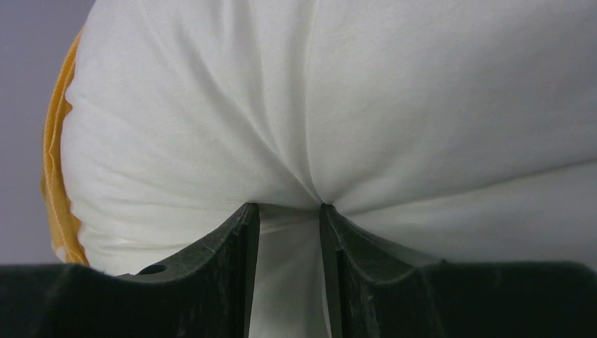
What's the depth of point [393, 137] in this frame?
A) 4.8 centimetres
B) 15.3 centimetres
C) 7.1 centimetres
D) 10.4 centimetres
D
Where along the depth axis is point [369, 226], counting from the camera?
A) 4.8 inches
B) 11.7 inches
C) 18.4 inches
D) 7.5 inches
A
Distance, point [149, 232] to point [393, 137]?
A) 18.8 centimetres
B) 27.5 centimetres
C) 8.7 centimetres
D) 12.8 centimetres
D
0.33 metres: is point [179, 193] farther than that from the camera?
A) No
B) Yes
A
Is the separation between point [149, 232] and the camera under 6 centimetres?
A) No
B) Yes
A
